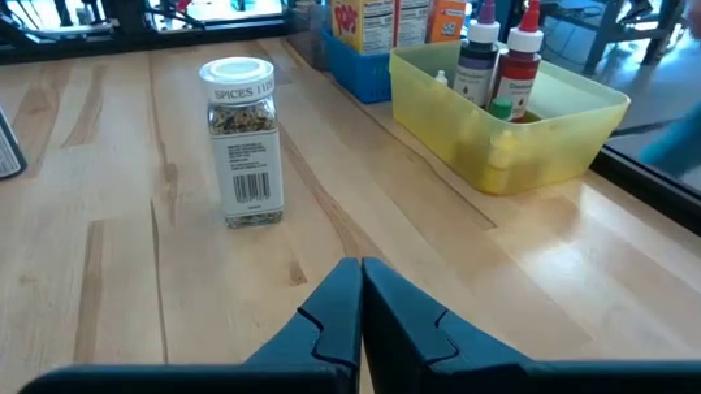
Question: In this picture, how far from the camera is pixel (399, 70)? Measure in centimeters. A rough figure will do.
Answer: 40 cm

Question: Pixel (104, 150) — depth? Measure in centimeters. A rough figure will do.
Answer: 38 cm

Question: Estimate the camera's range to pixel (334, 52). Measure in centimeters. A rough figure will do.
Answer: 50 cm

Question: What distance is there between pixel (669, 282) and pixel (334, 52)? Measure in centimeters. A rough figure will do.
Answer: 39 cm

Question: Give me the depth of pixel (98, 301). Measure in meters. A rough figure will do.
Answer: 0.24 m

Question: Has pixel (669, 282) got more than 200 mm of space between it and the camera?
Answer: yep

